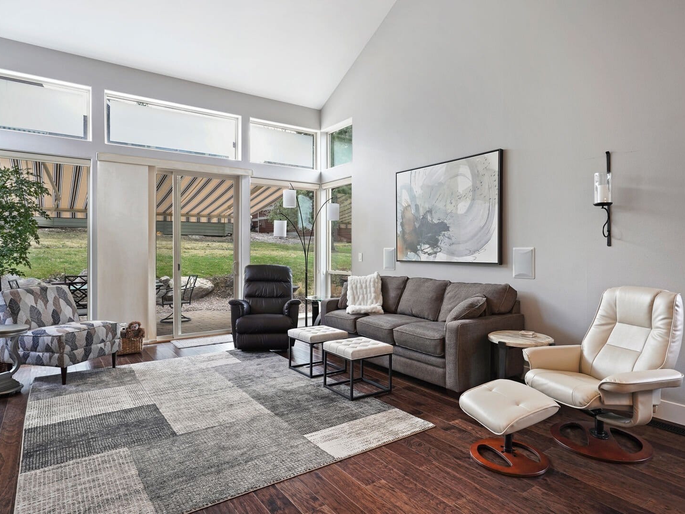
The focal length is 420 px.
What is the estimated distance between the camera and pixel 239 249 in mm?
6453

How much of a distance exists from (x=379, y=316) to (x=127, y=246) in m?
3.39

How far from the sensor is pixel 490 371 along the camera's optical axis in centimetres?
366

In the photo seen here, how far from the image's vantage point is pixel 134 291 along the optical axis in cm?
558

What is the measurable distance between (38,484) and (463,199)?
4152 millimetres

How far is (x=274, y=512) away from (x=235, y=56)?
18.1 feet

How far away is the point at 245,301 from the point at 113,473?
3.22 meters

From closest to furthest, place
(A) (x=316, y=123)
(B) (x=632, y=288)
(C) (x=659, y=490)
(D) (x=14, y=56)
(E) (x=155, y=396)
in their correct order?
1. (C) (x=659, y=490)
2. (B) (x=632, y=288)
3. (E) (x=155, y=396)
4. (D) (x=14, y=56)
5. (A) (x=316, y=123)

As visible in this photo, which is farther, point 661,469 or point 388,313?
point 388,313

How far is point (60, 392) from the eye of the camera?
3679mm

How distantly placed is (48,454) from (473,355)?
3024mm

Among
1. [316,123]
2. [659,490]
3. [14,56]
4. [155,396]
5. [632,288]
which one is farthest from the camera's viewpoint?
[316,123]

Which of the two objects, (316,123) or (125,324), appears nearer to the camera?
(125,324)

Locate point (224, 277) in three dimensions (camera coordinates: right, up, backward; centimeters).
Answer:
(-179, -31, -643)

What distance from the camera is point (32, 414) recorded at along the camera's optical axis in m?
3.17

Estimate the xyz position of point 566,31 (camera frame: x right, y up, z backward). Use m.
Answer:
(1.94, 1.95, -3.66)

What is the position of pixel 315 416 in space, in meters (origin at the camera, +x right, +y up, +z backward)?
(-0.20, -1.17, -3.13)

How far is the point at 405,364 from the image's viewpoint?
3997 mm

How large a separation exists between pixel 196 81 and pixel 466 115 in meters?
3.85

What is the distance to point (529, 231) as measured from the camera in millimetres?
3992

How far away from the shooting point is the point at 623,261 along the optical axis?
10.9 feet

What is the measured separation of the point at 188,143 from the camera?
20.0 feet
